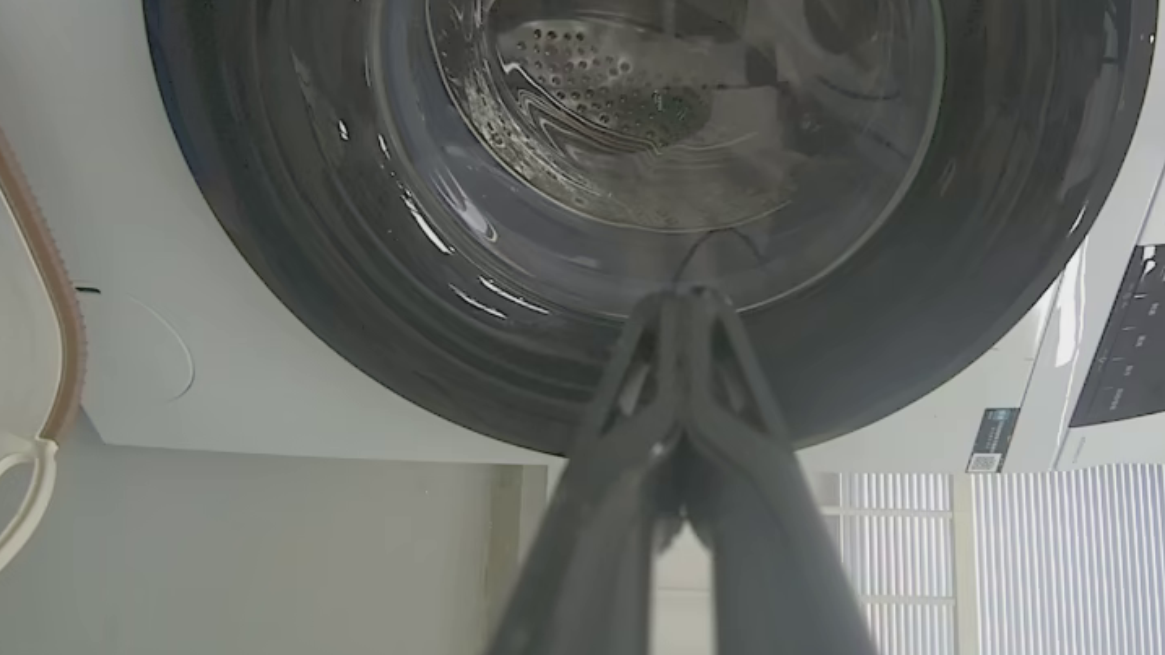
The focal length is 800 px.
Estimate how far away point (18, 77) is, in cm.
44.7
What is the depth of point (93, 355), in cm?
57.0
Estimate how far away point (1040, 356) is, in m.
0.531
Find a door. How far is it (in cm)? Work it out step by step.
Position in the image: (307, 192)
Opposite edges: (158, 79), (1147, 79)
Size in the image = 1147 − 158 = 989 px
Real size ≈ 49.0 cm
Depth = focal length × real size ÷ size in the image = 800 × 49.0 ÷ 989 = 39.6 cm
